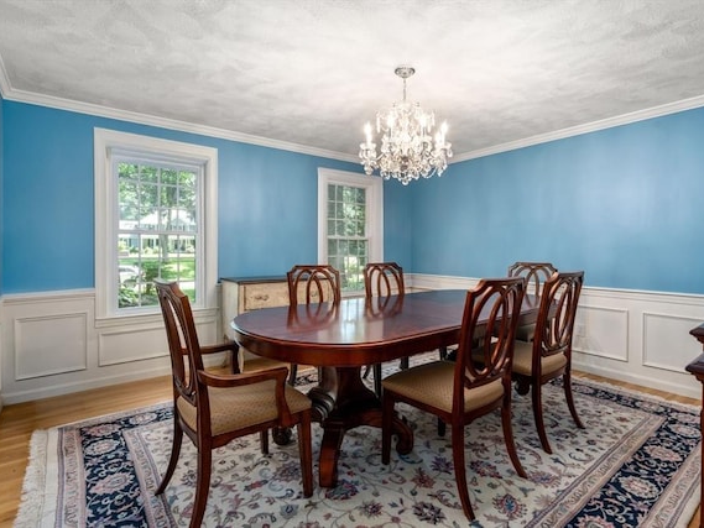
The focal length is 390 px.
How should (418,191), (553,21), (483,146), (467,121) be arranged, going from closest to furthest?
(553,21)
(467,121)
(483,146)
(418,191)

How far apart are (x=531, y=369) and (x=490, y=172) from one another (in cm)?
289

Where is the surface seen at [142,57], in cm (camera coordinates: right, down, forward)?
(-130, -129, 245)

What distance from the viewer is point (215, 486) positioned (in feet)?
6.29

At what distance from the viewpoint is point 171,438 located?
241cm

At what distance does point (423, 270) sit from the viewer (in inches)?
212

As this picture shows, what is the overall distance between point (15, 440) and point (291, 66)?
2.90 m

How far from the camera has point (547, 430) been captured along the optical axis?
244 centimetres

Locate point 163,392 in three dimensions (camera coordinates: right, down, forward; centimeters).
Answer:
(-154, 106, 322)

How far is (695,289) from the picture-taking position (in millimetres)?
3020

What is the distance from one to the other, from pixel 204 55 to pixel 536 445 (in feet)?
10.1

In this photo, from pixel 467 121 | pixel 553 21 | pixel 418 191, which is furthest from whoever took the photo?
pixel 418 191

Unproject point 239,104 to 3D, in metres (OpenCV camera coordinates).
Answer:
(-0.93, -1.33, 3.24)

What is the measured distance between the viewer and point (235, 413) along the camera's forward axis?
1.63 meters

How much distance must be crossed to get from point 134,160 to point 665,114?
15.3 feet

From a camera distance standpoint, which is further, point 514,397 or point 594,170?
point 594,170

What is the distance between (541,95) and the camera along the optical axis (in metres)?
2.94

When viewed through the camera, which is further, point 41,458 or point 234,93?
point 234,93

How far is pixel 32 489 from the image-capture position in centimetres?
191

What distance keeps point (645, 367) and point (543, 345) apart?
1741 mm

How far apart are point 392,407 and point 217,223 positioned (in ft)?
9.04

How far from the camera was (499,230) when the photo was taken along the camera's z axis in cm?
443
